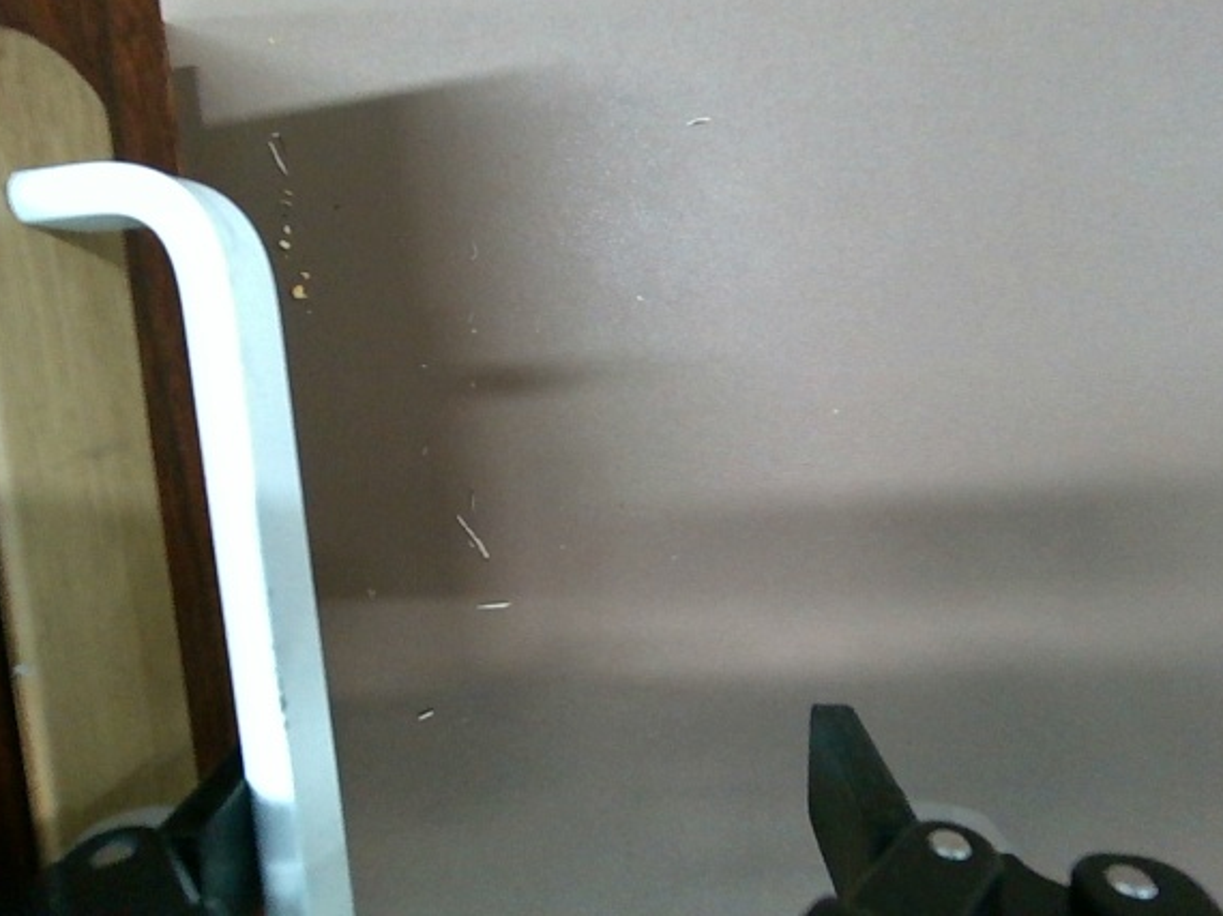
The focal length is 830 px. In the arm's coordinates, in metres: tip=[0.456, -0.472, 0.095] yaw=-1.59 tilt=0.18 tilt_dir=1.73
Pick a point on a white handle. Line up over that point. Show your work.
White handle: at (249, 530)
Going straight down, the gripper lands at: (645, 564)
Gap right in the image ~ -0.030 m
Gap up in the image ~ 0.052 m
Image right, in the arm's axes = (cos(yaw), sin(yaw)) = (cos(-1.59), sin(-1.59)) = (-0.019, -1.000)
Image up, in the arm's axes = (-sin(yaw), cos(yaw)) = (1.000, -0.019)
Move = gap right * image right + gap up * image up = -0.030 * (-0.019, -1.000) + 0.052 * (1.000, -0.019) = (0.053, 0.029) m
New position = tip + move = (0.456, -0.472) + (0.053, 0.029) = (0.509, -0.443) m
Length of the move = sqrt(0.053**2 + 0.029**2) = 0.060 m
Lined up before the move (within 0.02 m)? 0.060 >= 0.02, so no
